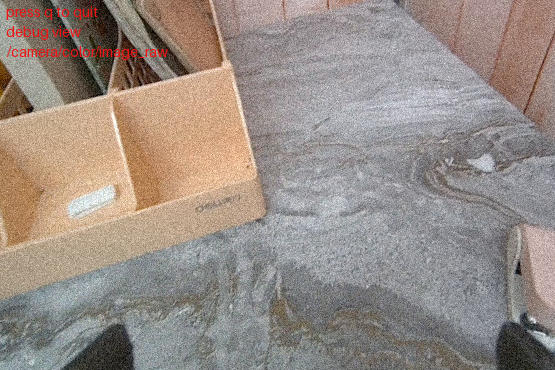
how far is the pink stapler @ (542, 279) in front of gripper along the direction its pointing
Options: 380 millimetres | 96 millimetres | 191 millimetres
96 millimetres
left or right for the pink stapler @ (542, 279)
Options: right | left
right
